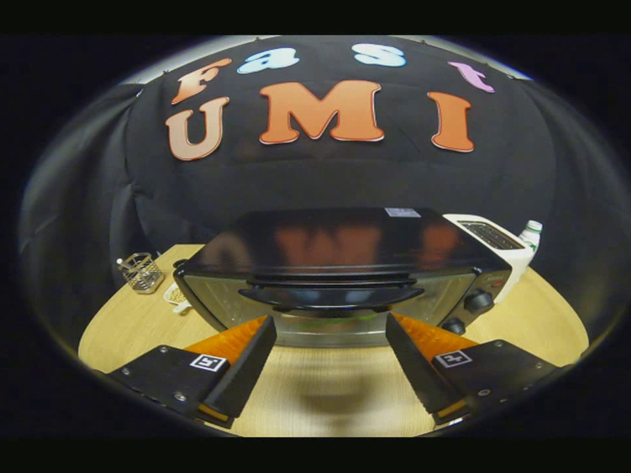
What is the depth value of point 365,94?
approx. 51.7cm
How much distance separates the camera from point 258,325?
approx. 13.6cm
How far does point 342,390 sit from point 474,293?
approx. 22.8cm
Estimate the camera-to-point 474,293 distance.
approx. 17.6cm
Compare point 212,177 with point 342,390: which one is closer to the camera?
point 342,390
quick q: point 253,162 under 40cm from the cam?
no
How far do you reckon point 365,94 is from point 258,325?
approx. 72.0cm
